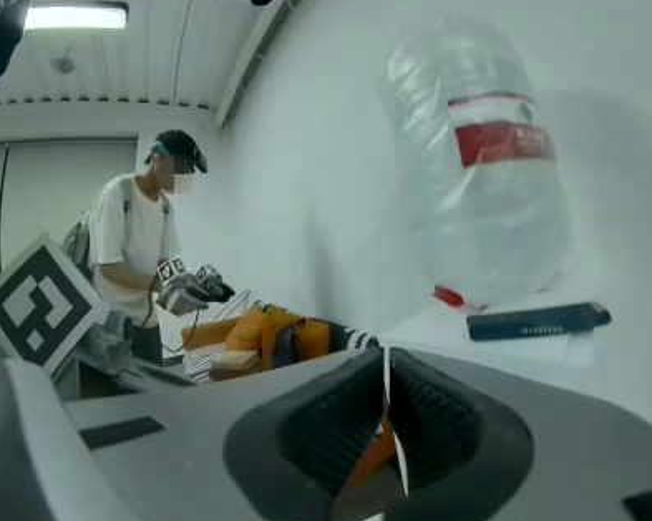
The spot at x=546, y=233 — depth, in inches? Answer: Roughly 9.1 inches.
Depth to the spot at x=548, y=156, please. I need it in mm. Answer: I'd say 214 millimeters.
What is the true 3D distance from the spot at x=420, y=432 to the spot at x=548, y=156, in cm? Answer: Roughly 33.6 centimeters.
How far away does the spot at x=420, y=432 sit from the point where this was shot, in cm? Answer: Close to 8.4 centimeters.
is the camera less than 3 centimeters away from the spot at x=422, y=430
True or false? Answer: false
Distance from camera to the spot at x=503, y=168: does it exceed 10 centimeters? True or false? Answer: true
